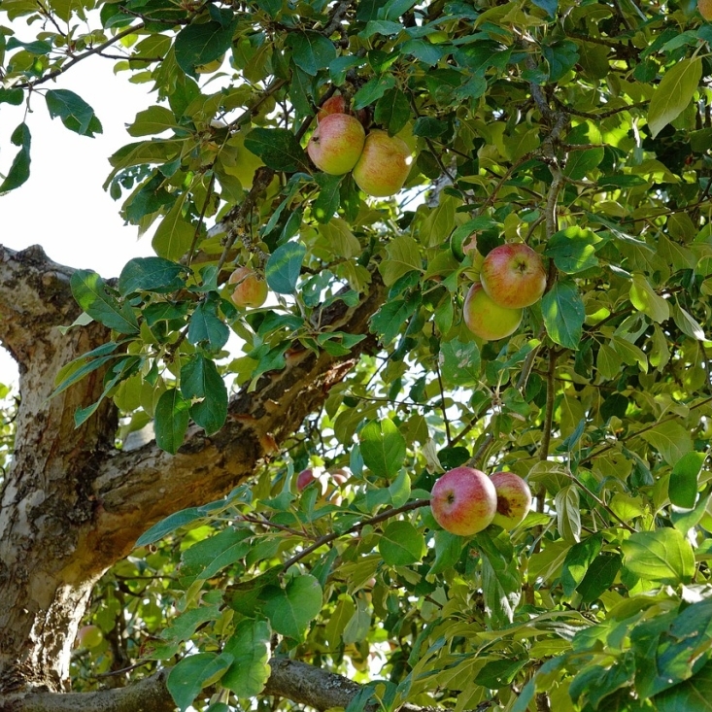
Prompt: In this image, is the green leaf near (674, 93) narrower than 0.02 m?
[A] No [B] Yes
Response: [A]

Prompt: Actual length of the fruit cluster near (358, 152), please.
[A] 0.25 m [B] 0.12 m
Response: [B]

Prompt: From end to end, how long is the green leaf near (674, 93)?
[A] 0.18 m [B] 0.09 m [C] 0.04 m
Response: [B]

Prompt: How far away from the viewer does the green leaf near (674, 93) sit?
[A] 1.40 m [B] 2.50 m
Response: [A]

